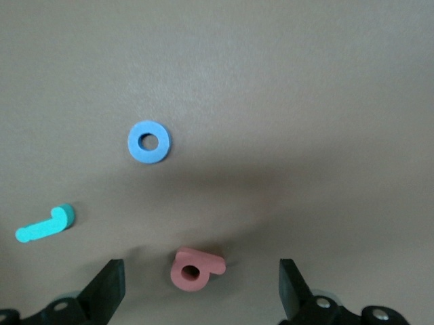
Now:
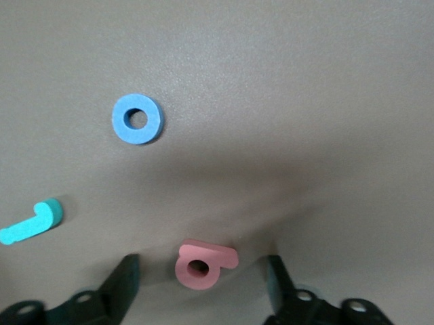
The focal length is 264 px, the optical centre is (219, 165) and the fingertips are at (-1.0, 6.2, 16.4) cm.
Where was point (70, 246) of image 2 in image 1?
[78, 247]
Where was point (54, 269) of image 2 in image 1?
[62, 267]
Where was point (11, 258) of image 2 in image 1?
[24, 255]
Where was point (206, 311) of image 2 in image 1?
[194, 310]
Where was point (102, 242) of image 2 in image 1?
[107, 245]
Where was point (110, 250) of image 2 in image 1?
[113, 252]
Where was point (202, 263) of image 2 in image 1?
[194, 268]
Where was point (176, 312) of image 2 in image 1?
[168, 310]
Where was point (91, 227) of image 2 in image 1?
[98, 231]
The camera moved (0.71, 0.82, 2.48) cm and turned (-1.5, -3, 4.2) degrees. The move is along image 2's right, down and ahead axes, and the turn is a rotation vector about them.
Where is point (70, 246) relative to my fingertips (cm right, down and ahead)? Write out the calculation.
Match in image 1: (78, 247)
Lens distortion: small
Without the rotation = (78, 247) rotated by (1.5, 3, -4.2) degrees = (102, 247)
Parallax in x = 102 - 70 = 32 px
Pixels from centre = 102 - 219 = -117 px
Depth = (focal length * move right - pixels from centre * move ahead) / parallax = (264 * 0.71 - (-117) * 2.48) / 32 = (187.44 - (-290.16)) / 32 = 477.6 / 32 = 14.9 cm
Right of the camera: about -8.5 cm
Down from the camera: about 4.7 cm
From the fingertips = (right, down, depth) - fingertips = (-8.5, 4.7, 14.9) - (-1.0, 6.2, 16.4) = (-7.5, -1.5, -1.5) cm
Between the fingers? no
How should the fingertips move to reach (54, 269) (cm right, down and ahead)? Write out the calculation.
Match in image 1: (62, 267)
Lens distortion: small
Without the rotation = (62, 267) rotated by (1.5, 3, -4.2) degrees = (89, 267)
Parallax in x = 89 - 54 = 35 px
Pixels from centre = 89 - 219 = -130 px
Depth = (focal length * move right - pixels from centre * move ahead) / parallax = (264 * 0.71 - (-130) * 2.48) / 35 = (187.44 - (-322.4)) / 35 = 509.84 / 35 = 14.6 cm
Right of the camera: about -9.3 cm
Down from the camera: about 5.8 cm
From the fingertips = (right, down, depth) - fingertips = (-9.3, 5.8, 14.6) - (-1.0, 6.2, 16.4) = (-8.3, -0.4, -1.8) cm
Between the fingers? no
